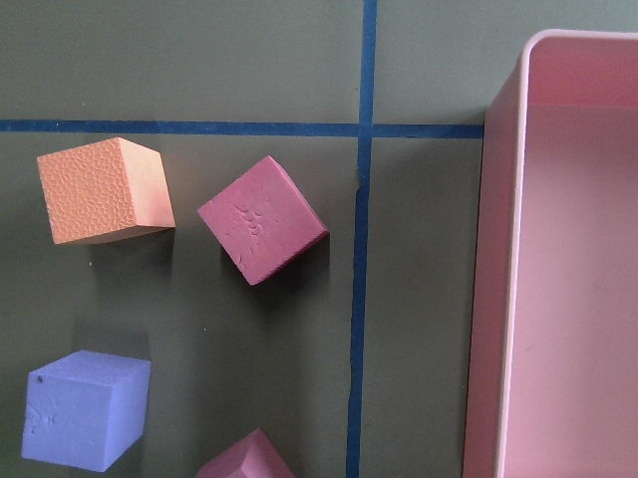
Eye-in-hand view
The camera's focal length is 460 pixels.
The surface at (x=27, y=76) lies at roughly 14.6in from the camera.
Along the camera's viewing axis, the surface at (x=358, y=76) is 13.7in out.
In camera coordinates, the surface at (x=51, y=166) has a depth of 12.1in.
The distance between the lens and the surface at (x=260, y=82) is 14.0in.
